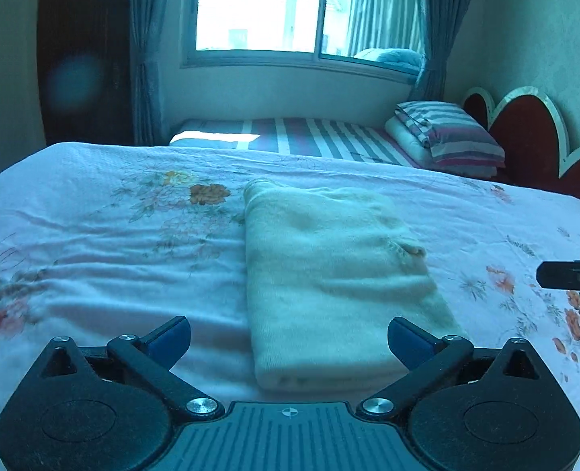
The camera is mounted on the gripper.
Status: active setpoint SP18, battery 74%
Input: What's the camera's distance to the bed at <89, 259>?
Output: 28.7 cm or so.
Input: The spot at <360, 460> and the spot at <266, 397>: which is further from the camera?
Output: It would be the spot at <266, 397>.
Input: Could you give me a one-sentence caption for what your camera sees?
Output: A robot gripper reaches toward a piece of pale folded fabric in a bedroom.
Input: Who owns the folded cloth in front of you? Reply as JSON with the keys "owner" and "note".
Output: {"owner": null, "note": "I can't tell who owns the cloth from the photo."}
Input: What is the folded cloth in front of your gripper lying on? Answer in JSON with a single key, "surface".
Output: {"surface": "a pale sheet with a floral print"}
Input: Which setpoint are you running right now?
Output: Setpoint SP18
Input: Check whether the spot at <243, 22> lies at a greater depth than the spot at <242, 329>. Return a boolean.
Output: True
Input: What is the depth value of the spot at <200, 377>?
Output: Maybe 20.4 cm.
